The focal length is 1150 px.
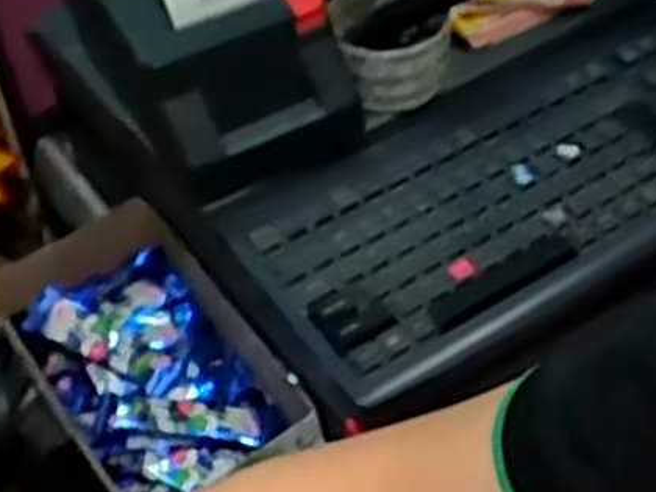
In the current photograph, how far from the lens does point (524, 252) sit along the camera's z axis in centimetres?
69.0

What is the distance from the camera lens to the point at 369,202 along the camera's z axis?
2.340ft

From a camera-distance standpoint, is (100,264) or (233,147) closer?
(233,147)

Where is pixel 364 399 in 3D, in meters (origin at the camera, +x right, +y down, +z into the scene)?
(0.020, 0.084, 0.634)

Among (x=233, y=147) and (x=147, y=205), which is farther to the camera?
(x=147, y=205)

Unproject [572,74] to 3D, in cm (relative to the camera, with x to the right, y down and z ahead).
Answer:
(16.6, -11.7, 78.3)

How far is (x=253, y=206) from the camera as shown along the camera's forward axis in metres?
0.702

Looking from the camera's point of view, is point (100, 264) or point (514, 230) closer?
point (514, 230)

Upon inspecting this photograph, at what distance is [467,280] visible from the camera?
26.62 inches

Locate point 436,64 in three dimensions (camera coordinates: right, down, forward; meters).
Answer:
(0.070, -0.117, 0.749)

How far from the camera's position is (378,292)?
0.673 m

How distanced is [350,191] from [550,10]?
214 mm

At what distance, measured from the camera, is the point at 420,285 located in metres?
0.677

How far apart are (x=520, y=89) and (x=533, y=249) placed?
0.137 m

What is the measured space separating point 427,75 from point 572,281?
0.549 feet

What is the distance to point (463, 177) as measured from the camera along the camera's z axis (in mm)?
729

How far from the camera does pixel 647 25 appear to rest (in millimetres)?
813

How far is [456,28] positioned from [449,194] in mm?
138

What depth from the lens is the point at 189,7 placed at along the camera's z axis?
2.296ft

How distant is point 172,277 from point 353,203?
0.166 m

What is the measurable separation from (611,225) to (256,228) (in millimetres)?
217
